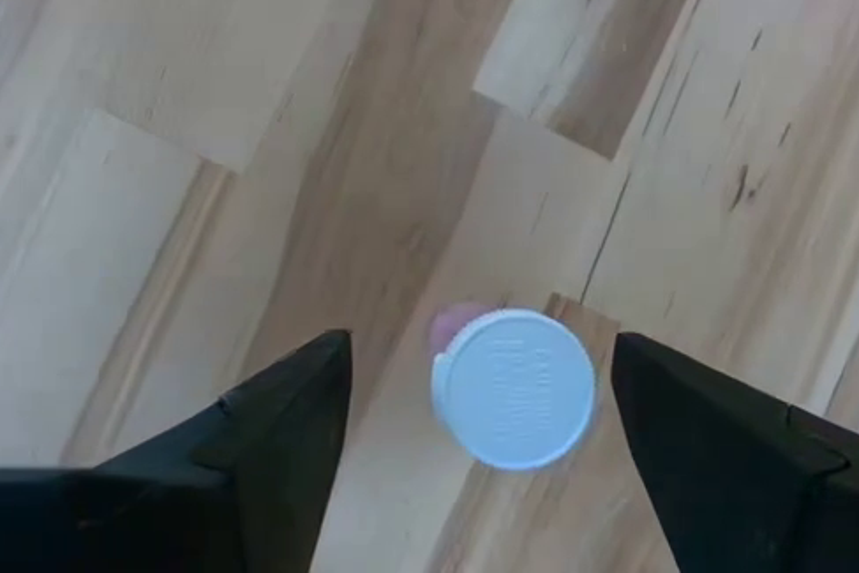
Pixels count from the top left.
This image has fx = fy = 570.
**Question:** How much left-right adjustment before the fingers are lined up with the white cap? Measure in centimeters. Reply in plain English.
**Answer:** Just about 0.2 cm to the right.

